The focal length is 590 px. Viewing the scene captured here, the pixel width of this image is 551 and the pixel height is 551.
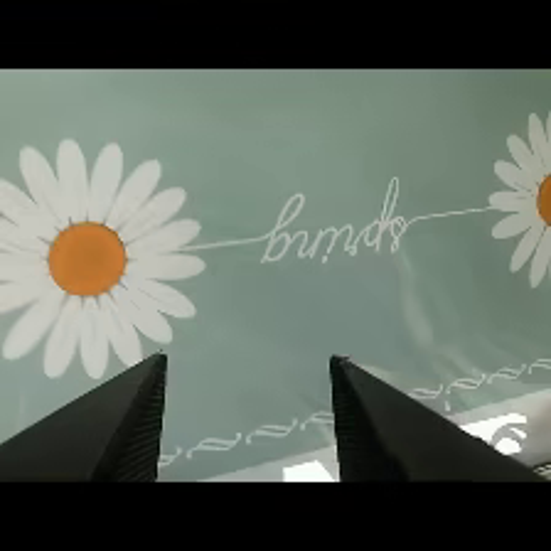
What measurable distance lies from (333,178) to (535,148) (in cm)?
15.3

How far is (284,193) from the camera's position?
1.093 ft

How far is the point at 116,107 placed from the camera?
0.297m

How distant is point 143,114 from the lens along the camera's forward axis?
0.991 feet

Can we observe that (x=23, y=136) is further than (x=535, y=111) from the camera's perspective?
No

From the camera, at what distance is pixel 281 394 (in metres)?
0.343

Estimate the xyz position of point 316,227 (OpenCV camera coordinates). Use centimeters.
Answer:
(3.4, -3.3, 34.2)

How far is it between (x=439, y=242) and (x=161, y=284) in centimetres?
17.9

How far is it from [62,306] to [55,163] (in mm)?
70

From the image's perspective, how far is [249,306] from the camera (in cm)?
33.2

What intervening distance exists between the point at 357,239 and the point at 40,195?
17.9 cm

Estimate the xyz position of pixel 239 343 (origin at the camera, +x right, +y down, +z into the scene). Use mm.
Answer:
(-10, 33, 331)

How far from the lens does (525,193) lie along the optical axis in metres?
0.395

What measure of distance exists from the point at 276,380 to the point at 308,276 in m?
0.063

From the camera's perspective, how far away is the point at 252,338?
1.095 ft

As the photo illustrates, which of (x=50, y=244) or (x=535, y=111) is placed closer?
(x=50, y=244)

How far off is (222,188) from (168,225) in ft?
0.118

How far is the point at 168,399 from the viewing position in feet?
1.045

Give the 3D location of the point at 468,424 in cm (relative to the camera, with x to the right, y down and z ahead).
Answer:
(14.1, 9.3, 39.4)

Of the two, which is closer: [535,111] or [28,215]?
[28,215]

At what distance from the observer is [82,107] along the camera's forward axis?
29.1 cm
